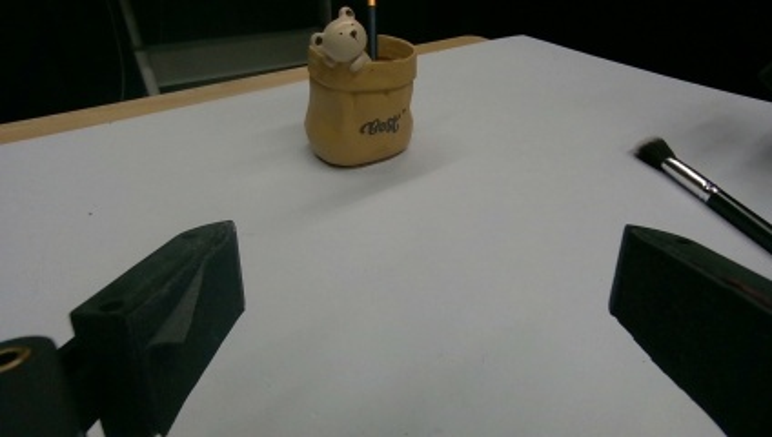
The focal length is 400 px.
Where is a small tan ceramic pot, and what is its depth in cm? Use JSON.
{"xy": [357, 113], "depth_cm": 27.3}
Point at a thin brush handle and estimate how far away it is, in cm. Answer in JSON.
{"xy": [751, 224], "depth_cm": 25.2}
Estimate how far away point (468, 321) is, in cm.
19.5
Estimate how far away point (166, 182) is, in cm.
27.7
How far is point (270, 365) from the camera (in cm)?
17.2
